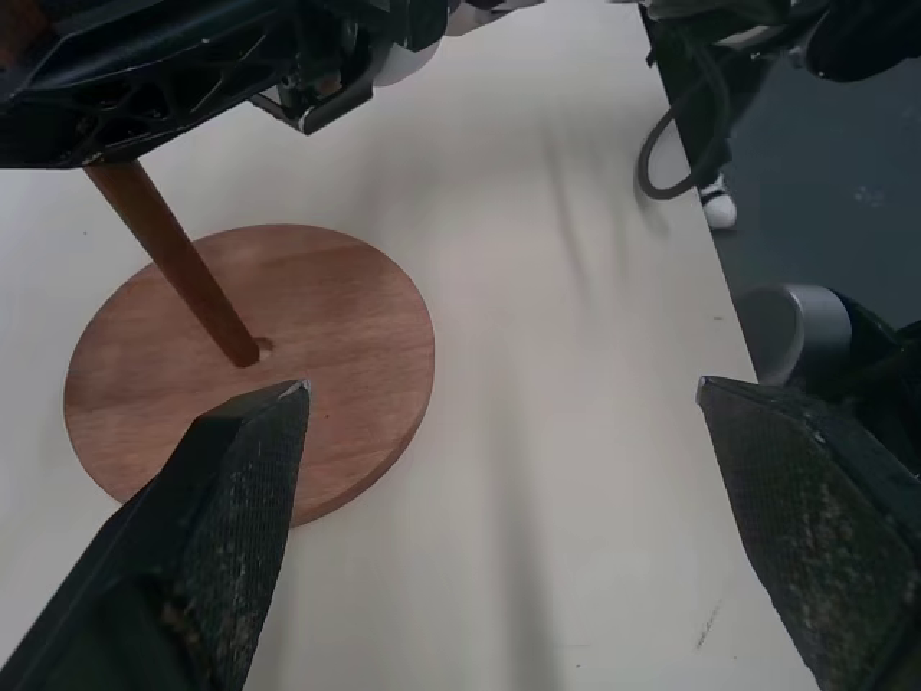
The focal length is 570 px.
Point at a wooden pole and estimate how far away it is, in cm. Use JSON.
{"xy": [123, 183], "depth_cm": 12.3}
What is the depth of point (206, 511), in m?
0.06
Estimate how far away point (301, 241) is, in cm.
27.0
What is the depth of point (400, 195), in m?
0.30
